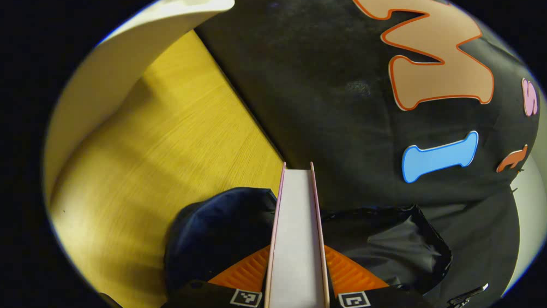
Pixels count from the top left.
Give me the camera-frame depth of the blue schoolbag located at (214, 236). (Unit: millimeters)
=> About 183 mm
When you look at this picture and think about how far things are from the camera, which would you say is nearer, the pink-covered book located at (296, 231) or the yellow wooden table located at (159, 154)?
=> The pink-covered book
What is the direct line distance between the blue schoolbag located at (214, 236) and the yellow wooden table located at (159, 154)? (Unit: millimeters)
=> About 141 mm
